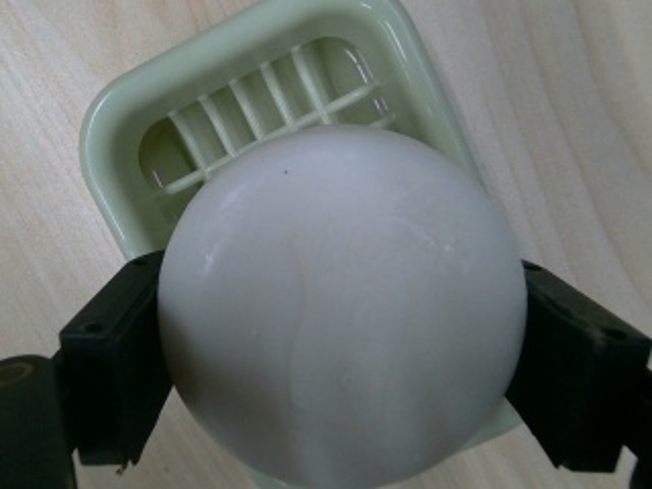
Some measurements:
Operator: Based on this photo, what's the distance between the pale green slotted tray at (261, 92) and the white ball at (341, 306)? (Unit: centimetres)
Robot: 6.8 centimetres
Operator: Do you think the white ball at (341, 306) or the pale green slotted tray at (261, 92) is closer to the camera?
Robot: The white ball
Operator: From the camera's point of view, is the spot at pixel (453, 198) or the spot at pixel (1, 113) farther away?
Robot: The spot at pixel (1, 113)
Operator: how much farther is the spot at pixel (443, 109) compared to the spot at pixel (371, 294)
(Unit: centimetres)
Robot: 3.4 centimetres
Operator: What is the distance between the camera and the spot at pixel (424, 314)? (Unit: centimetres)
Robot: 6.9 centimetres
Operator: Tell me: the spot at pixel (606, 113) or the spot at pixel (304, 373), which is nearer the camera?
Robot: The spot at pixel (304, 373)
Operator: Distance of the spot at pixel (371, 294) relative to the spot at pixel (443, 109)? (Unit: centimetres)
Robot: 5.5 centimetres
